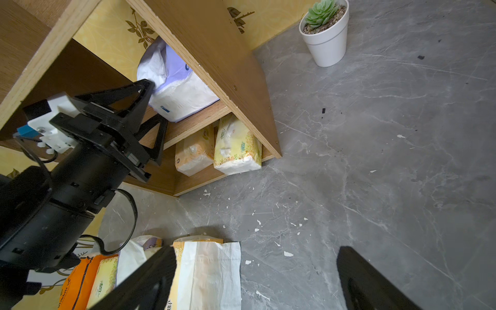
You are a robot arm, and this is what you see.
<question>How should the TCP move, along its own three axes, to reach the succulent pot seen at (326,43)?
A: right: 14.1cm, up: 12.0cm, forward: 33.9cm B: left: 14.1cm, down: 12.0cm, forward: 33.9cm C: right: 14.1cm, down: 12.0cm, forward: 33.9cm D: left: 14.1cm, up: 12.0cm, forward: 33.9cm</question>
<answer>A</answer>
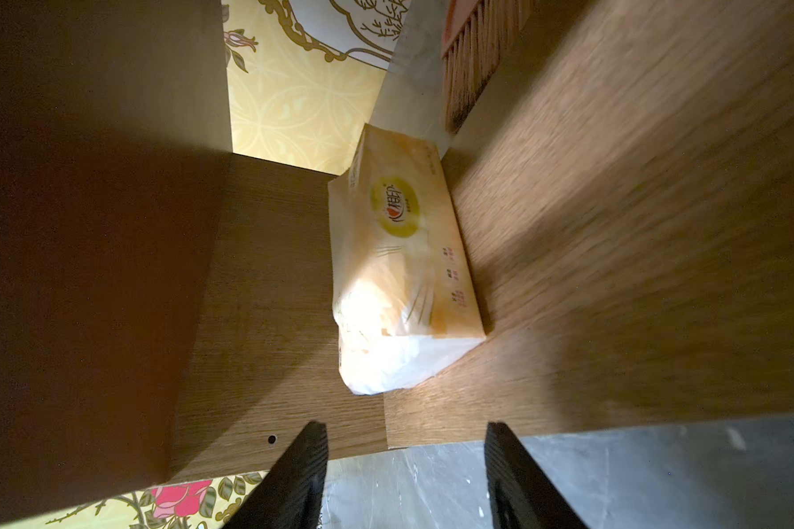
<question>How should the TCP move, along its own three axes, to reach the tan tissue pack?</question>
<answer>right: 0.1cm, up: 1.7cm, forward: 4.5cm</answer>
